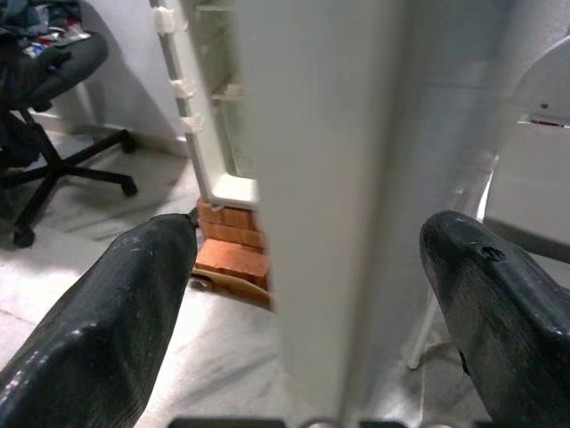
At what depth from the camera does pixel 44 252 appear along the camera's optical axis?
1.053m

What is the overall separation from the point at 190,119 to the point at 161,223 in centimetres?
70.8

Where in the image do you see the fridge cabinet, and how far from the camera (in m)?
(209,107), 0.788 m

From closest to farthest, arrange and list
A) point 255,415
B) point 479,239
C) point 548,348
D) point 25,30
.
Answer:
1. point 548,348
2. point 479,239
3. point 255,415
4. point 25,30

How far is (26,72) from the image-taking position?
85.5 centimetres

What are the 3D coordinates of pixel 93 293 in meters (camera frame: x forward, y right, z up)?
(0.061, -0.033, -0.013)

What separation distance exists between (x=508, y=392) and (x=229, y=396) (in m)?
0.784

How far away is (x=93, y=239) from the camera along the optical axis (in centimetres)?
108.5

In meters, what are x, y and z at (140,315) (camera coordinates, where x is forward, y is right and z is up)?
(0.066, -0.027, -0.018)

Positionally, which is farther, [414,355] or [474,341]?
[414,355]

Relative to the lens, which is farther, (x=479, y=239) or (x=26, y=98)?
(x=26, y=98)

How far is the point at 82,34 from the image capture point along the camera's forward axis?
1.046 metres

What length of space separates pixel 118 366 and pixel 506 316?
6.9 centimetres

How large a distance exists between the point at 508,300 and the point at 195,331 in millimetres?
871

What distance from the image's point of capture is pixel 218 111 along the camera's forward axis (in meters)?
0.796

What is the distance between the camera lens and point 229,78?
80.8 centimetres

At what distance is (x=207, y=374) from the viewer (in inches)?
30.85

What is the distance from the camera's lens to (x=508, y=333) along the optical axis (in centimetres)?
6.4
